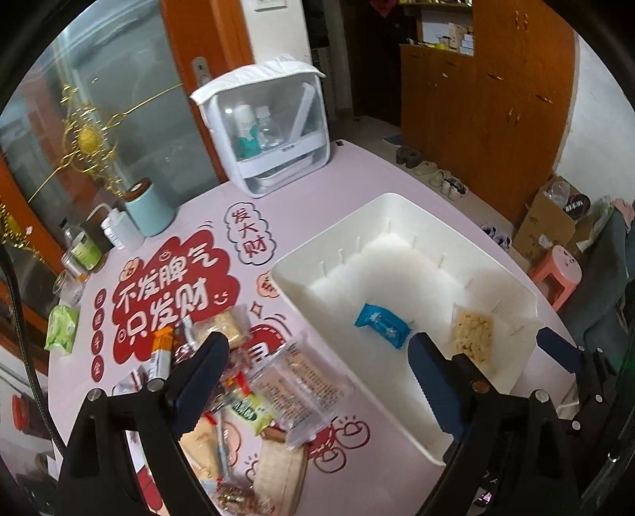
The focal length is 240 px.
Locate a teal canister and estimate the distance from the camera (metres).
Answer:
(149, 210), 0.497 metres

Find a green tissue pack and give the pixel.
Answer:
(61, 329)

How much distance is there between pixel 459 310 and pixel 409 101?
79.65 inches

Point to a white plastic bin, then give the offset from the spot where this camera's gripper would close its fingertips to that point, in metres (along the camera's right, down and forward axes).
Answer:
(278,274), offset (-0.049, -0.028, 0.189)

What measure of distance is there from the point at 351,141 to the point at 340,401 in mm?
2532

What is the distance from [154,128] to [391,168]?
64.3 centimetres

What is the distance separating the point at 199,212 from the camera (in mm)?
572

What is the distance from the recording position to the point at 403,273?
0.378 meters

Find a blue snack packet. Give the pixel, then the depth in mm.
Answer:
(383, 325), 309 mm

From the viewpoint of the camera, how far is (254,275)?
42.1 centimetres

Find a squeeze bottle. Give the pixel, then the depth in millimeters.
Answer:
(119,230), 475 millimeters

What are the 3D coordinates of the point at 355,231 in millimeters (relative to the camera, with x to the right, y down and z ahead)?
(61, -60, 376)

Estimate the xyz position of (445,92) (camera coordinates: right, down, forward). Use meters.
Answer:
(0.952, -1.291, 1.245)

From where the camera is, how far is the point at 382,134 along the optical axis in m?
2.334

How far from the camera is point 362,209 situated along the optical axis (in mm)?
358

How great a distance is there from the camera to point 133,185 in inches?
19.15

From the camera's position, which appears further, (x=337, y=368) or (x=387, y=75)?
(x=387, y=75)

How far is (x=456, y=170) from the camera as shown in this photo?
1604 mm

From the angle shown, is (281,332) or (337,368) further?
(281,332)

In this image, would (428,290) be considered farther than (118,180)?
No

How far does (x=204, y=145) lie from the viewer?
1.874ft

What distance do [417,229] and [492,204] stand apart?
1631 millimetres
